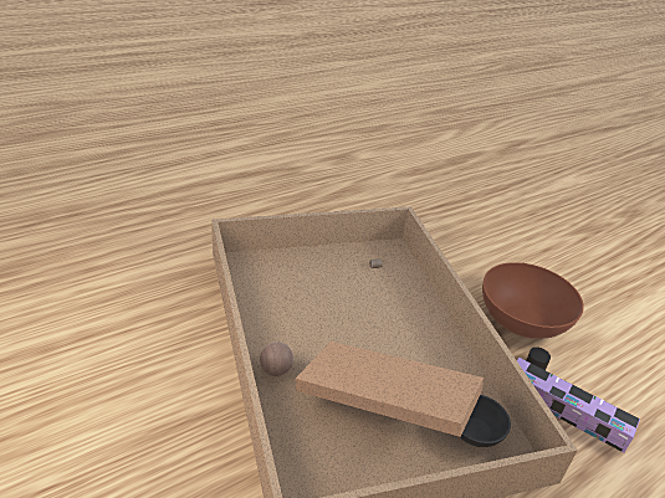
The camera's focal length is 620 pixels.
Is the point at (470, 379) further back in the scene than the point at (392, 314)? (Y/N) N.
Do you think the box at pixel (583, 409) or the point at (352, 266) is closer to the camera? The box at pixel (583, 409).
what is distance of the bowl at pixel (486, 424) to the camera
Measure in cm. 91.2 cm.
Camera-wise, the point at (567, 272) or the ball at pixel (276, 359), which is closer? The ball at pixel (276, 359).
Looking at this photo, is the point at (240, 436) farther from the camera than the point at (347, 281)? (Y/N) N.
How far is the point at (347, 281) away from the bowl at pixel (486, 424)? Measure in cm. 37.6 cm.
